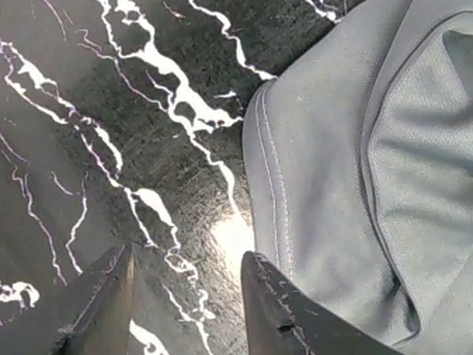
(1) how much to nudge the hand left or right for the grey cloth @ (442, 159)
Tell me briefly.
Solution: It comes to 11.2 cm to the right.
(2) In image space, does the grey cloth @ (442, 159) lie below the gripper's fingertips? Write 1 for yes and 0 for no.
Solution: 0.
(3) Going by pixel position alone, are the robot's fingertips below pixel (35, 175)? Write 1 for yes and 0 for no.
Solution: 1.
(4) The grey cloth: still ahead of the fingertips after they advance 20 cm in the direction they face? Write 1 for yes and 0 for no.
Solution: 0
